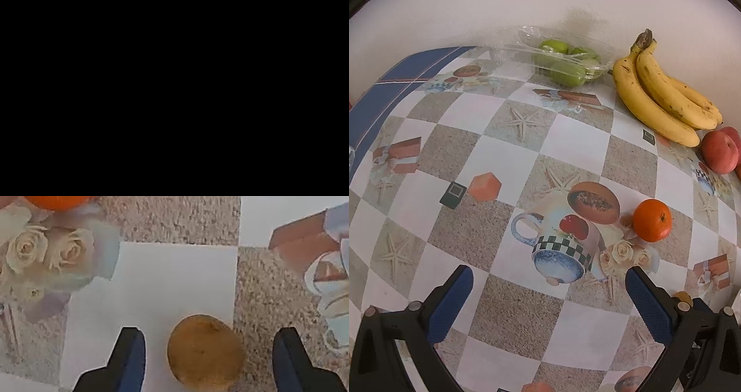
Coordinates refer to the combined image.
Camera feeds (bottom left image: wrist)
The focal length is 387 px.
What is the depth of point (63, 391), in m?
0.138
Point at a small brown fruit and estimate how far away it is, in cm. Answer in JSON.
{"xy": [205, 354], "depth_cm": 11.6}
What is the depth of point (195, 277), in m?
0.145
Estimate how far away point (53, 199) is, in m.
0.145
